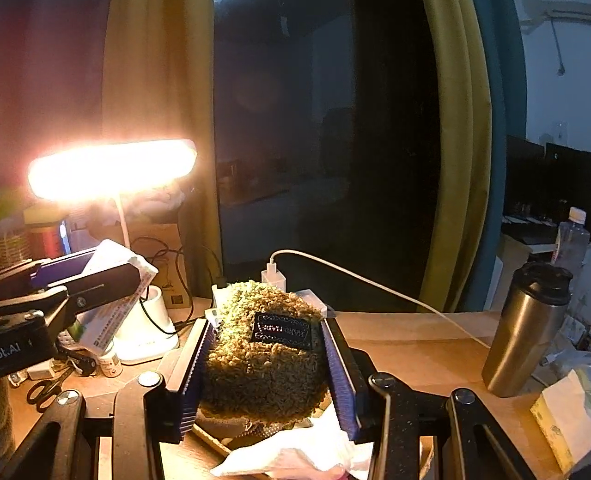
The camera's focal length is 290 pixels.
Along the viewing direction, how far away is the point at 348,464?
Approx. 17.3 cm
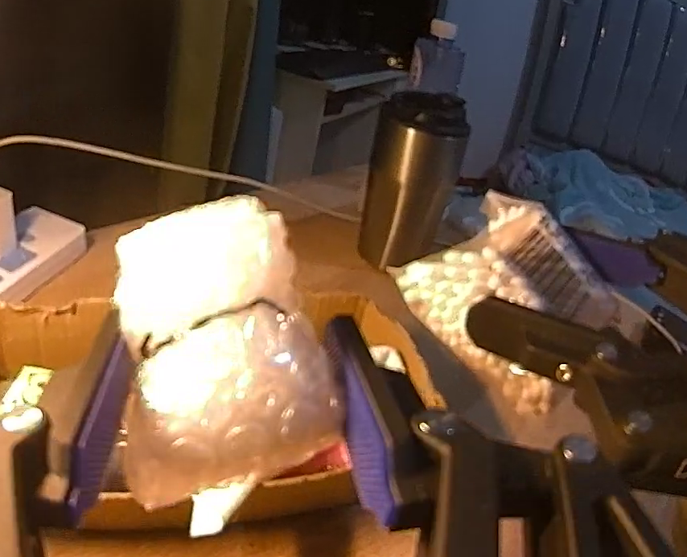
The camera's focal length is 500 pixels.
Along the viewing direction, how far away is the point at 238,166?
Approx. 111.6 cm
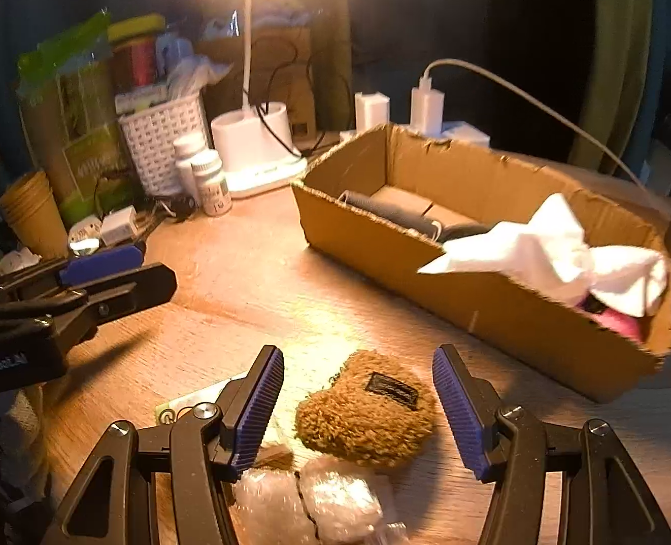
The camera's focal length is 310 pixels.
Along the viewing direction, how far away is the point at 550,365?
Approx. 14.6 cm
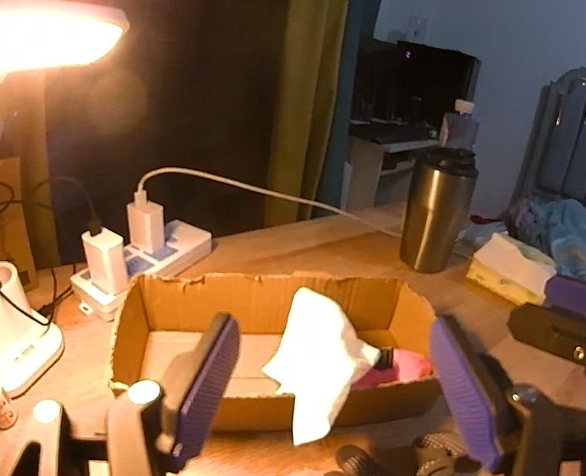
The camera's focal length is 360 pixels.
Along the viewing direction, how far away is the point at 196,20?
Approx. 73.5 cm
